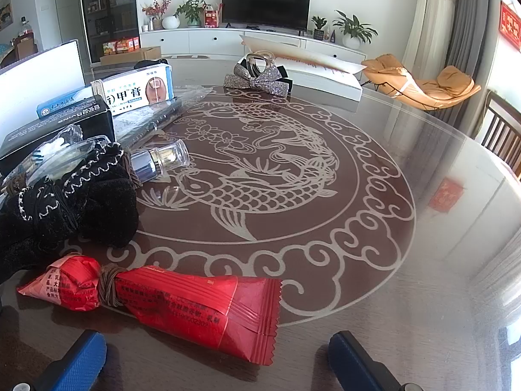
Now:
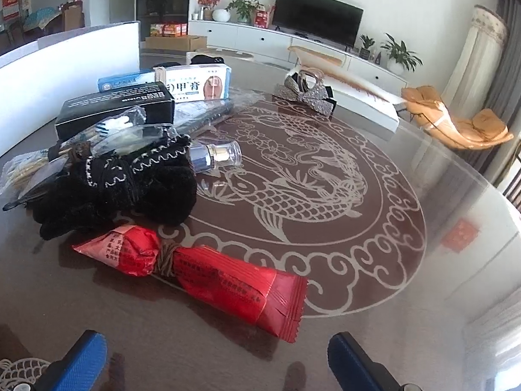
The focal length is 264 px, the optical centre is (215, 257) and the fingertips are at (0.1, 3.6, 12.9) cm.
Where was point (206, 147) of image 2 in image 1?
[149, 152]
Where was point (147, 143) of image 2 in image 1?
[79, 161]
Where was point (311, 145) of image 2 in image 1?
[270, 129]
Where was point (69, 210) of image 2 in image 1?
[9, 250]
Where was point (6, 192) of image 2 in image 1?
out of view
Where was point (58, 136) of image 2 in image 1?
[0, 173]
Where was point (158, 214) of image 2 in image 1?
[99, 237]
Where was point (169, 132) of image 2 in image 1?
[101, 144]
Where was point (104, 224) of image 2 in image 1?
[47, 258]
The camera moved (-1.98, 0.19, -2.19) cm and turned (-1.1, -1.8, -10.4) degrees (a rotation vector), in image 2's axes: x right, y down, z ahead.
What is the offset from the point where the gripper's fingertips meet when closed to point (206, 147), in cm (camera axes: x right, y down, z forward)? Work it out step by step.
Same point in image 1: (149, 152)
Lens distortion: too large to triangulate
Depth by eye ≈ 18.9 cm
Right of the camera ≈ -0.6 cm
Down from the camera ≈ -8.3 cm
Offset = (right, down, depth) - fingertips = (-0.6, -8.3, 18.9) - (0.1, 3.6, 12.9) = (-0.7, -11.9, 6.0) cm
Between the fingers? no
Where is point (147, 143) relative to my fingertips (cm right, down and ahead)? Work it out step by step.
Same point in image 1: (79, 161)
Lens distortion: too large to triangulate
Depth by eye ≈ 15.3 cm
Right of the camera ≈ -4.3 cm
Down from the camera ≈ -7.2 cm
Offset = (right, down, depth) - fingertips = (-4.3, -7.2, 15.3) - (0.1, 3.6, 12.9) = (-4.4, -10.8, 2.4) cm
Between the fingers? no
